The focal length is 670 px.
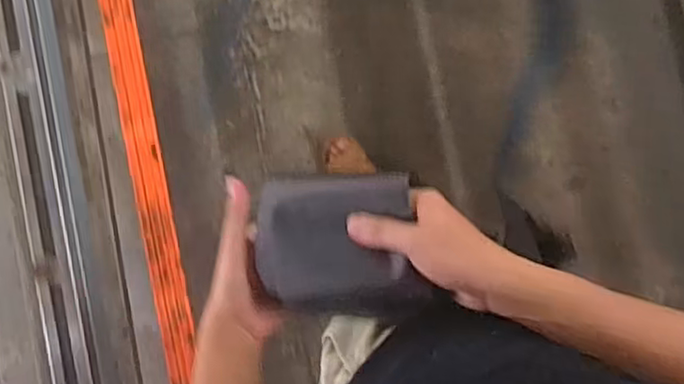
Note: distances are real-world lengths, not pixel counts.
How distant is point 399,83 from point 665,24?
58.5cm

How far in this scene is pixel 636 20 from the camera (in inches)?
60.03

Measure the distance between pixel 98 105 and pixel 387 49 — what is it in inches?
25.39

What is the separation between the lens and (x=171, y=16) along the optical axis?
156.5cm

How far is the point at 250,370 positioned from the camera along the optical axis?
583 millimetres

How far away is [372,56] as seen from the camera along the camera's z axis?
1.518 meters

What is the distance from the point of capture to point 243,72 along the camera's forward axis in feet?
5.111

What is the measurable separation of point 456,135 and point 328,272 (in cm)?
99.5

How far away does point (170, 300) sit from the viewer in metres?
1.039

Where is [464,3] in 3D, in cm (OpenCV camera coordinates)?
(27.8, -42.9, 153.2)

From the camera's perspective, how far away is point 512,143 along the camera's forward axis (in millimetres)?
1470

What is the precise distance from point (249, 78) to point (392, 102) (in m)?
0.338

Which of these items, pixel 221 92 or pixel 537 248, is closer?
pixel 537 248

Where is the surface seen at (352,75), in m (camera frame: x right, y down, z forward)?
(0.023, -0.266, 1.533)

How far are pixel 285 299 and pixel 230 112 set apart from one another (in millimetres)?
1046

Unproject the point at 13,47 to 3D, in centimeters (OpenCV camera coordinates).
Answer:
(-39.7, -17.5, 79.4)

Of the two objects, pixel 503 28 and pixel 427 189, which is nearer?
pixel 427 189

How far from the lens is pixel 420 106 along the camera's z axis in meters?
1.506

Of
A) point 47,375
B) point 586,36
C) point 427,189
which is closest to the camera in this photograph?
point 427,189

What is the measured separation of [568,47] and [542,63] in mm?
63

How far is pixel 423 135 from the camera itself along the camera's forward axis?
4.952 ft

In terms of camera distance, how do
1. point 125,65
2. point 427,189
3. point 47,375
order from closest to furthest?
1. point 427,189
2. point 47,375
3. point 125,65
